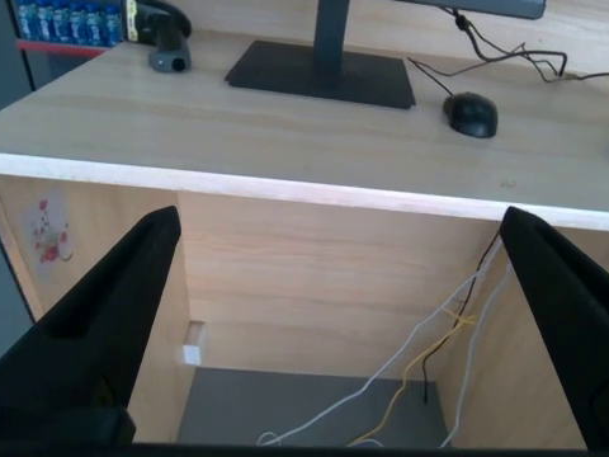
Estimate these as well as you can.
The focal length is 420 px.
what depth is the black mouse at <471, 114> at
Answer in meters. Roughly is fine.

0.42 m.

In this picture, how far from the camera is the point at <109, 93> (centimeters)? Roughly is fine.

It's 41 cm away.

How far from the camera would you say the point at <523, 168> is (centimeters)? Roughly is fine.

Roughly 37 cm.

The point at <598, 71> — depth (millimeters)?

Around 729 mm.

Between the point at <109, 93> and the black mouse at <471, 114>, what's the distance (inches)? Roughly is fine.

It comes to 14 in.

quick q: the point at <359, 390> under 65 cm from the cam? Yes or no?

no

